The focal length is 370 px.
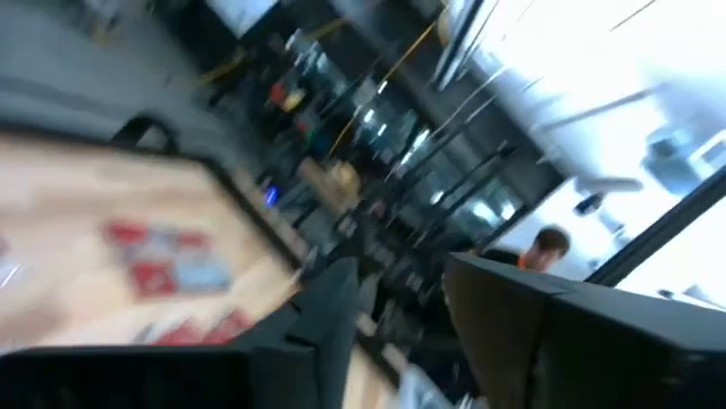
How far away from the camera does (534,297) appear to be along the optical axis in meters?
0.06

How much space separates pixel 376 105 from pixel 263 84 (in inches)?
42.44

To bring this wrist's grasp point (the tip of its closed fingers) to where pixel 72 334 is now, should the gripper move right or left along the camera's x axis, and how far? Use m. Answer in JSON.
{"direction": "left", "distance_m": 0.294}

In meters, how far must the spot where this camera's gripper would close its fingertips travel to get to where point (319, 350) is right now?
0.05

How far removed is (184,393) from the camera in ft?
0.12

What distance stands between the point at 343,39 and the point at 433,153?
1380 mm

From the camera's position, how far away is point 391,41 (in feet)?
11.31

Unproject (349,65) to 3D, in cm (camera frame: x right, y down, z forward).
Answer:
(-15.3, -133.4, 343.9)

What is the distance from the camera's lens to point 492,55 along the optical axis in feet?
11.20

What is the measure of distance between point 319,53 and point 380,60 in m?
0.58

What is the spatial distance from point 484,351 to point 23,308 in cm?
43.3

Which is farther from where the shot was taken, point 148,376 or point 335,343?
point 335,343

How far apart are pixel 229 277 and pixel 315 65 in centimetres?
318.4

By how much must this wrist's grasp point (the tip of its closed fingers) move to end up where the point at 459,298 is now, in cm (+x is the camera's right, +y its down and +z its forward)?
(1.3, 0.3, -1.8)

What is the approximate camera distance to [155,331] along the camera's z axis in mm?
427

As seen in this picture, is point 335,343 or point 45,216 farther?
point 45,216

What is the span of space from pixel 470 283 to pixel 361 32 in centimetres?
375.5

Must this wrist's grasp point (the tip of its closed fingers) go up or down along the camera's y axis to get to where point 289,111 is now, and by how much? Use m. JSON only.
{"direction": "up", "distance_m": 0.914}

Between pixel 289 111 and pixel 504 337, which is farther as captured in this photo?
pixel 289 111

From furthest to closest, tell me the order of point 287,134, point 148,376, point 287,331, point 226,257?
point 287,134, point 226,257, point 287,331, point 148,376

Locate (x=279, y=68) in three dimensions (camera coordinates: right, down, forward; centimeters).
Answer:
(-81.6, -130.8, 344.9)

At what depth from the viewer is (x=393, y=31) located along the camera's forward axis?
3450 millimetres

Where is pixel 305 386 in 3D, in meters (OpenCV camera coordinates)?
(-0.009, 0.025, 0.052)

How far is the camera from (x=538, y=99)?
11.150 ft

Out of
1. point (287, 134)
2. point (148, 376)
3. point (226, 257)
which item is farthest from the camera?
point (287, 134)

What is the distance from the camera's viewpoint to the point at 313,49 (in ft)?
11.32

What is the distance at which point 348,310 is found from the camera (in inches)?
3.24
